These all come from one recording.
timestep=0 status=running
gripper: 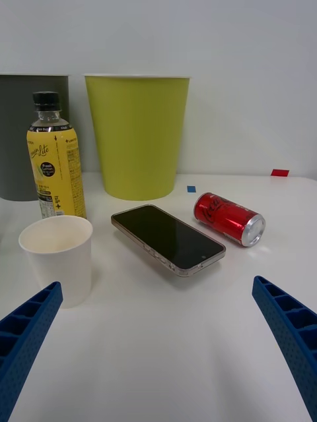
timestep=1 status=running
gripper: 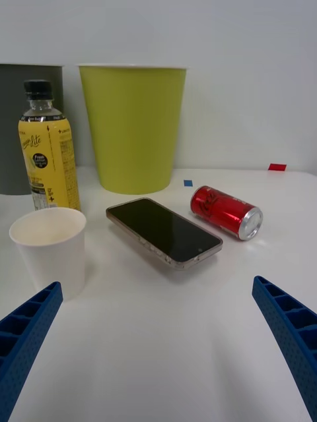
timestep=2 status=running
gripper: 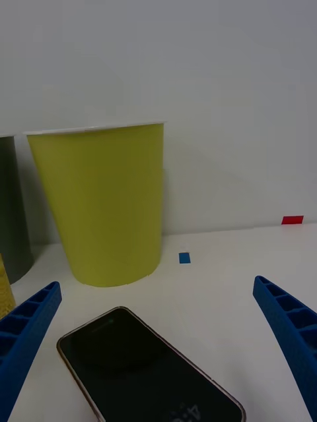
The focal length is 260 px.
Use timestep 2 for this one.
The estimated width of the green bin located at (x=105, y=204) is one hundred sixty-six millimetres.
